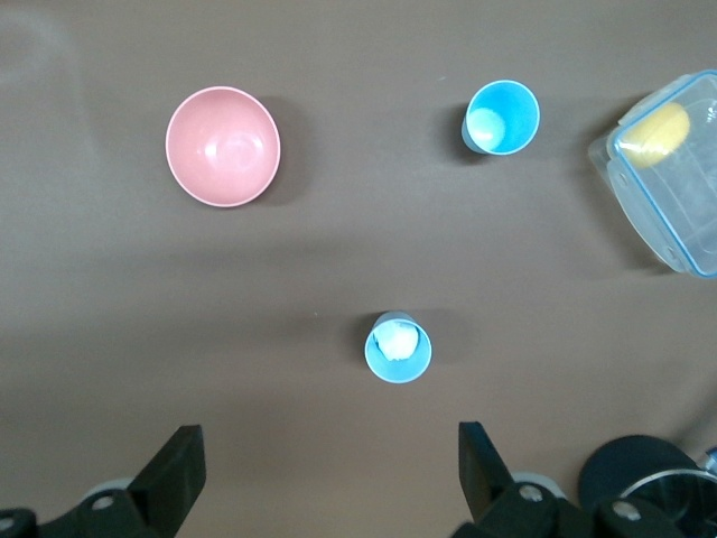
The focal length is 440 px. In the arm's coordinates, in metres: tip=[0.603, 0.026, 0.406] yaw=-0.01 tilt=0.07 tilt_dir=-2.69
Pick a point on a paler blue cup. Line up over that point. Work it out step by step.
Paler blue cup: pixel (398, 349)
Where the gripper would land: (368, 270)
Error right in the image ~ 0.037 m
Error up in the image ~ -0.099 m
Image right, in the arm's axes = (cos(yaw), sin(yaw)) = (cos(-0.01), sin(-0.01)) = (1.000, -0.010)
Image up, in the arm's axes = (-sin(yaw), cos(yaw)) = (0.010, 1.000)
Move = error right * image right + error up * image up = 0.037 * (1.000, -0.010) + (-0.099) * (0.010, 1.000) = (0.036, -0.099) m
New position = tip + move = (0.603, 0.026) + (0.036, -0.099) = (0.639, -0.073) m
Distance to move = sqrt(0.036**2 + (-0.099)**2) = 0.105 m
Lined up before moving (within 0.02 m)? 0.105 >= 0.02, so no
